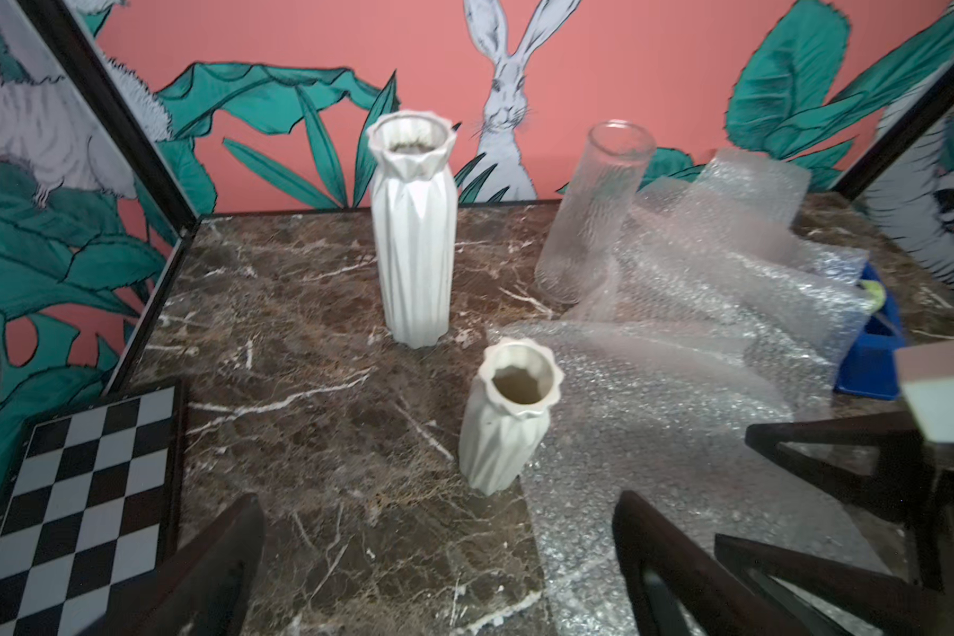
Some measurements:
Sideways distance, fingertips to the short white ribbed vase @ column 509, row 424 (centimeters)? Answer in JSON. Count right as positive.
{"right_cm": 4.7}
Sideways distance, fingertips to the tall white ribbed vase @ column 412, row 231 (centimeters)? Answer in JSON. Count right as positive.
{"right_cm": -2.0}
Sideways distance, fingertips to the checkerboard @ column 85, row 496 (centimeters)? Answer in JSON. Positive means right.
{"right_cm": -31.5}
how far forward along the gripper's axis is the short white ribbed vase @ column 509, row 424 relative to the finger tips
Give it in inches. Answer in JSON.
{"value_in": 4.4}
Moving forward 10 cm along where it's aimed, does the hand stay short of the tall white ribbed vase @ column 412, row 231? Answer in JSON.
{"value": true}
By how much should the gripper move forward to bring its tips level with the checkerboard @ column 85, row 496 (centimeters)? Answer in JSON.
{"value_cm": 15.2}
